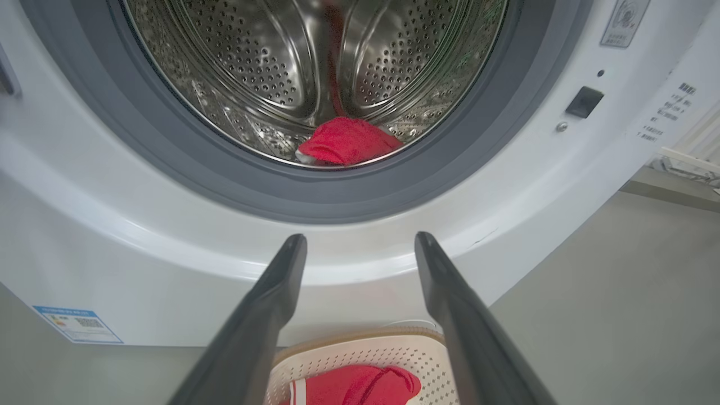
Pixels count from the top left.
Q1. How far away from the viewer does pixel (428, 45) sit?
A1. 510 millimeters, roughly.

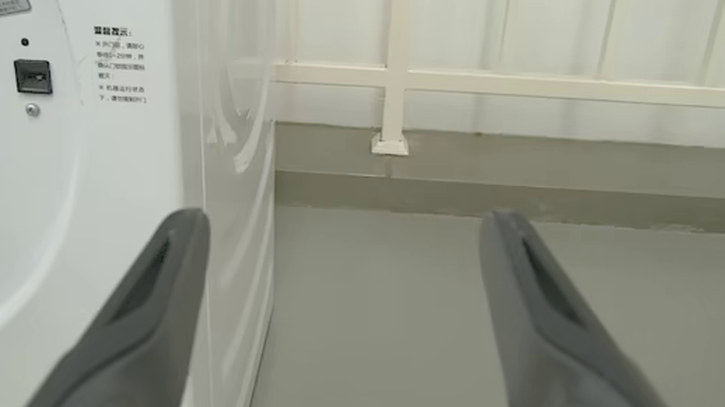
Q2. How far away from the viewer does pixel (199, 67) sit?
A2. 463 millimeters, roughly.

